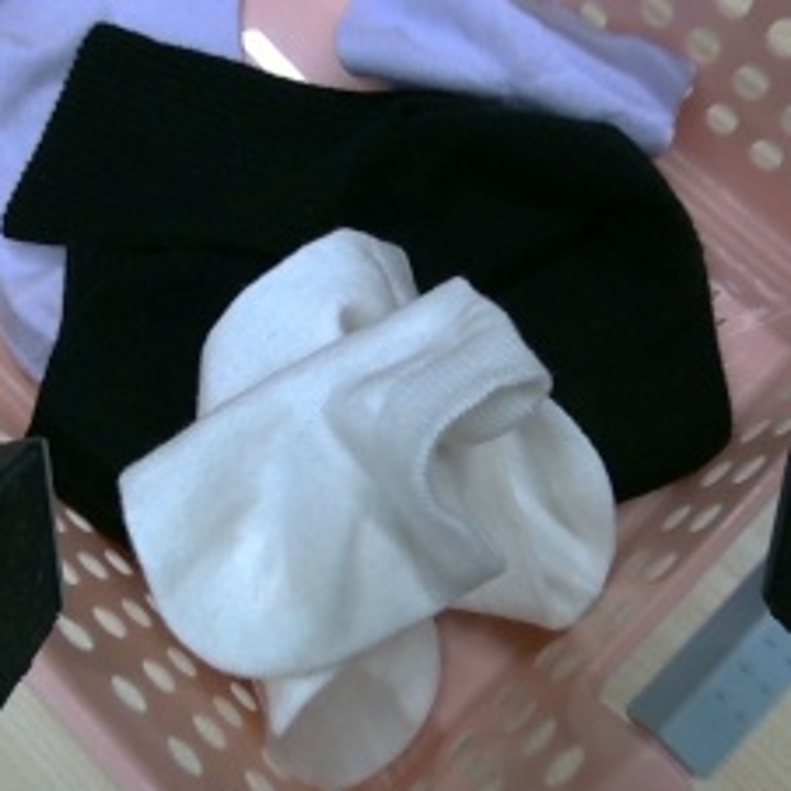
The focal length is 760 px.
How wide does the bundled white cotton socks measure? Use a full sentence.
Answer: The bundled white cotton socks are approximately 8.5 cm in width.
What distance is the black knitted garment from the camera at? Use a full sentence.
Answer: From the lens, the black knitted garment is about 19.2 cm away.
Checking: how far is the black knitted garment at x=341, y=194 from the bundled white cotton socks at x=386, y=474? Use a full sentence.
Answer: Measured point to point, the black knitted garment and the bundled white cotton socks are 8.1 cm apart.
